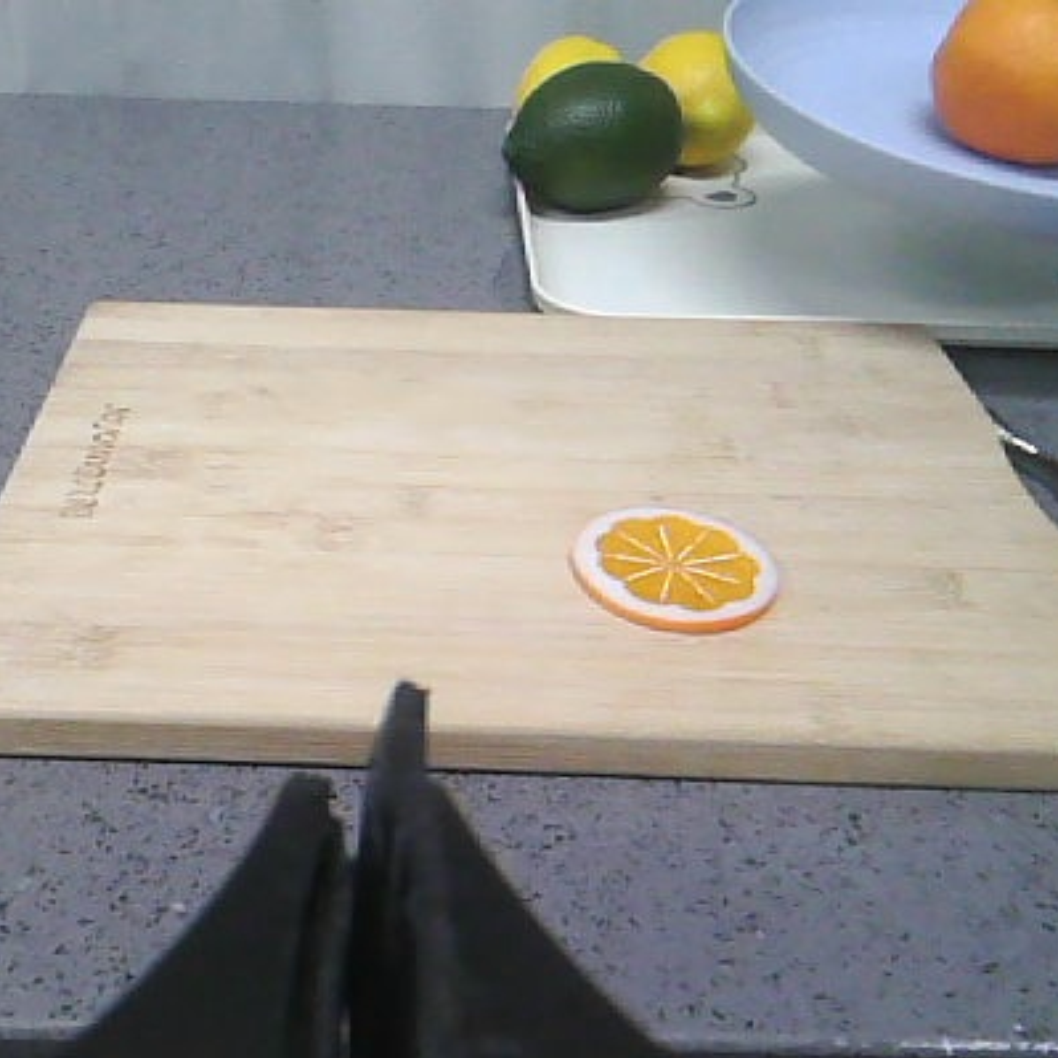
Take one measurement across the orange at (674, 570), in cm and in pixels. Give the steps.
True size ≈ 5.7 cm
Opposite edges: (574, 550), (774, 590)
Apparent size = √((774 - 574)² + (590 - 550)²) = 204 px
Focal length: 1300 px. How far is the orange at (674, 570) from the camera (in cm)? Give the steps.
Distance = focal length × true size / apparent size = 1300 × 5.7 / 204 = 36.3 cm
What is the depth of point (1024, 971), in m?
0.287
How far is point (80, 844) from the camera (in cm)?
31.2
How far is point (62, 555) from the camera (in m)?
0.379
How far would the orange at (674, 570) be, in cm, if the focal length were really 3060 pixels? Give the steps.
Distance = focal length × true size / apparent size = 3060 × 5.7 / 204 = 85.5 cm
